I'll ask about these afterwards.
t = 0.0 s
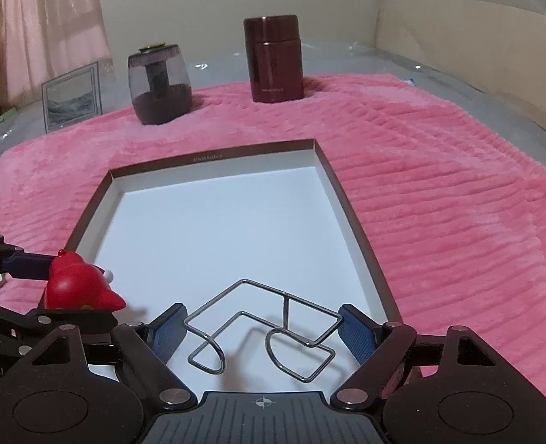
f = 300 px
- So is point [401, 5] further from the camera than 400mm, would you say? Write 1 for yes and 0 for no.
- 1
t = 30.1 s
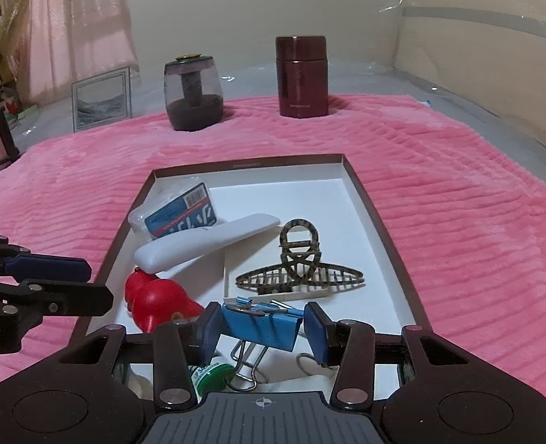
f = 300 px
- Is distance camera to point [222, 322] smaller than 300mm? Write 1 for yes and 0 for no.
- 1
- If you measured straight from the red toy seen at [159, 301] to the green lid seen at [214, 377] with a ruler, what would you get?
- approximately 68mm
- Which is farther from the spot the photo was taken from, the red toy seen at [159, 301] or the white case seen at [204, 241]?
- the white case
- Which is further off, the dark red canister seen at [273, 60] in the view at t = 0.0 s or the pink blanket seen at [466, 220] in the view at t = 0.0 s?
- the dark red canister
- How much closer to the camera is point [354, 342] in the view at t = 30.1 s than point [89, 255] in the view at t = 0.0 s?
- 174mm
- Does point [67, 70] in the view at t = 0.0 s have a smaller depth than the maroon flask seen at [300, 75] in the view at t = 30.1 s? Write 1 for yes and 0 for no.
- 0
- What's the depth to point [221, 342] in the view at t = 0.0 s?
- approximately 194mm
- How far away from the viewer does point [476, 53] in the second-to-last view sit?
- approximately 645mm
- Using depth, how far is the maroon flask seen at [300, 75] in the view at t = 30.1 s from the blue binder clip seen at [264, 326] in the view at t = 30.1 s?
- approximately 583mm
